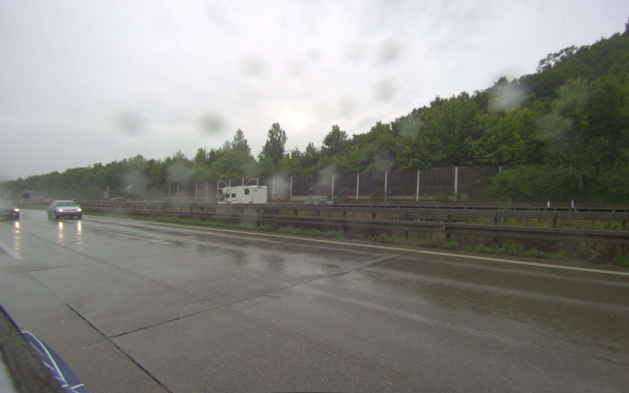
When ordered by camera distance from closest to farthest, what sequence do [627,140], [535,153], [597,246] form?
[597,246]
[627,140]
[535,153]

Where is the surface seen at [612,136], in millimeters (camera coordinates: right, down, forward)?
(26163, -4984, 28242)

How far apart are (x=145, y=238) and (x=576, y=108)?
35374mm

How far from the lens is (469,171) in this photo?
33.4 meters

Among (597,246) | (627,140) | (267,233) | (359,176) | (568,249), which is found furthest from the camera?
(359,176)

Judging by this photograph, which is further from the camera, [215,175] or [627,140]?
[215,175]

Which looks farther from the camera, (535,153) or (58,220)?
(535,153)

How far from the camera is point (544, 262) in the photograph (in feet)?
26.8

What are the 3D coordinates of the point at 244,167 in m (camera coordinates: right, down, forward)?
(-12.85, -5.33, 64.04)

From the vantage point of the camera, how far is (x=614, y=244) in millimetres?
7222

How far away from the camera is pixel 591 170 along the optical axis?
25912 mm

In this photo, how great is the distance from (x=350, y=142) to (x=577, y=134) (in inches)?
1317

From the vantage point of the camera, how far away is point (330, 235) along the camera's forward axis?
40.0 feet

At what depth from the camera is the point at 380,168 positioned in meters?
39.3

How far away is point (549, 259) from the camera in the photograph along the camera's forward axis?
26.0 ft

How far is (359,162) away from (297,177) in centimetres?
1070

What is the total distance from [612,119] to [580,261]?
29309mm

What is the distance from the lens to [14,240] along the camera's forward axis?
39.2ft

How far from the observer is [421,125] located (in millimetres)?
37894

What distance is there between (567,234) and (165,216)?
22770 millimetres

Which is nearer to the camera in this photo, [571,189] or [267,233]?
[267,233]

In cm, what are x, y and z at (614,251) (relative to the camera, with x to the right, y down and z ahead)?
(679, 122, 728)

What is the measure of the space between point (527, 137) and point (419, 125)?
10.7m
